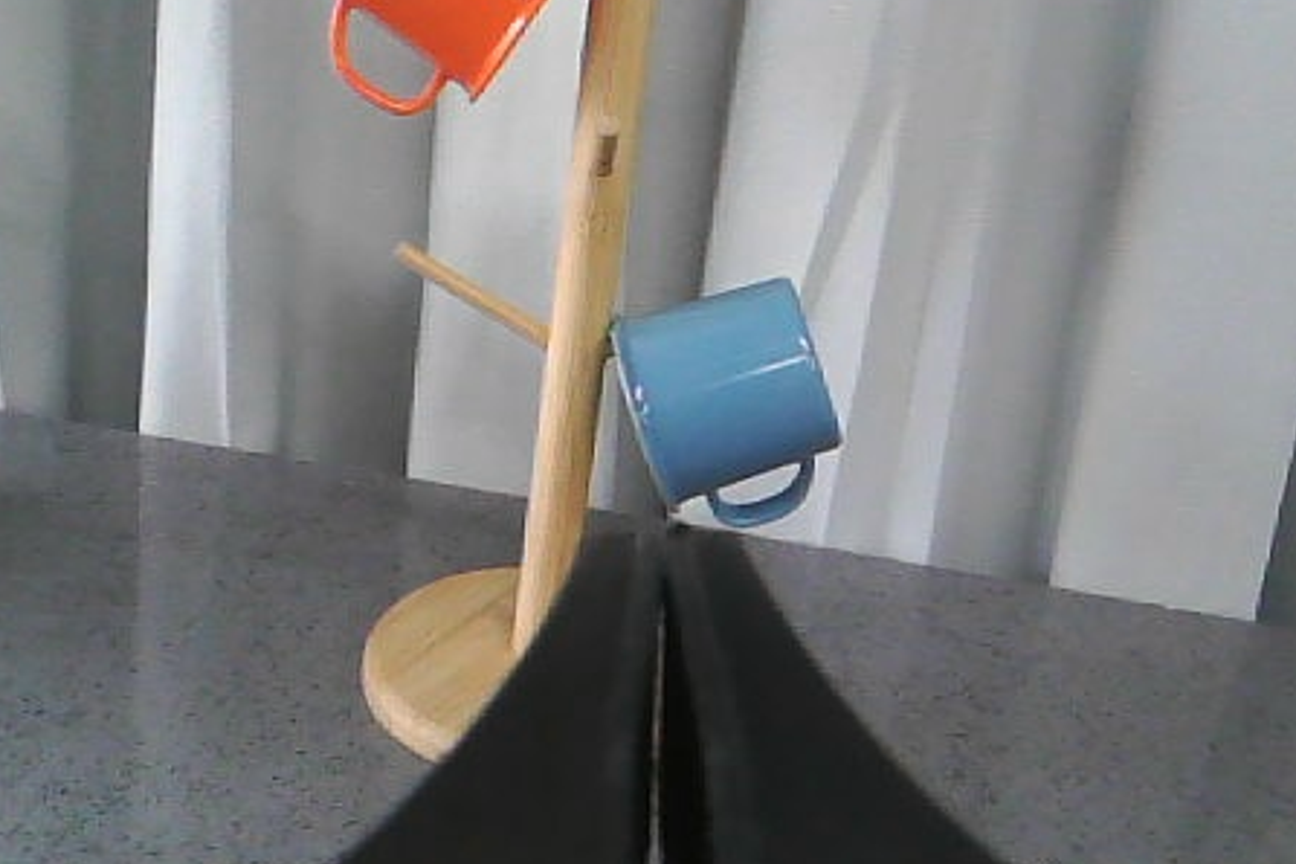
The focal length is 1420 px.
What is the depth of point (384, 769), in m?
0.495
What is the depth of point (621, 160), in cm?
49.0
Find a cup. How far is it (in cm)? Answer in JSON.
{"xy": [729, 398], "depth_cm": 49.1}
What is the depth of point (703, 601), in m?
0.098
